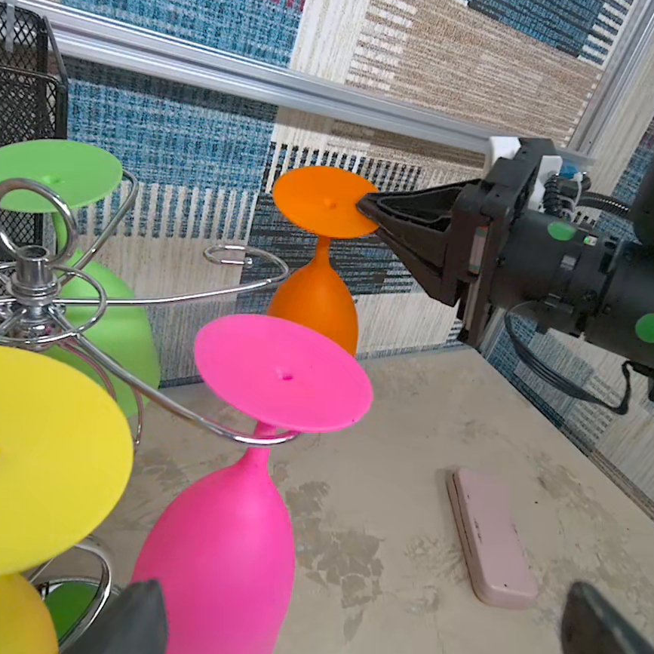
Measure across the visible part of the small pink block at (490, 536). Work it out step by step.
Real size ≈ 7.1 cm
Edges: (460, 547), (515, 529)
Apparent size = sqrt((515 - 460)^2 + (547 - 529)^2) = 58 px
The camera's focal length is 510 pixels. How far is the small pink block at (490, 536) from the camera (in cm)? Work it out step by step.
Depth = focal length * real size / apparent size = 510 * 7.1 / 58 = 62.4 cm
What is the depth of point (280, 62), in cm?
53.2
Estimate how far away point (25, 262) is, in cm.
20.2
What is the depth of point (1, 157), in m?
0.27
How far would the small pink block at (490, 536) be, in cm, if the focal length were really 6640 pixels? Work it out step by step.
Depth = focal length * real size / apparent size = 6640 * 7.1 / 58 = 812.8 cm
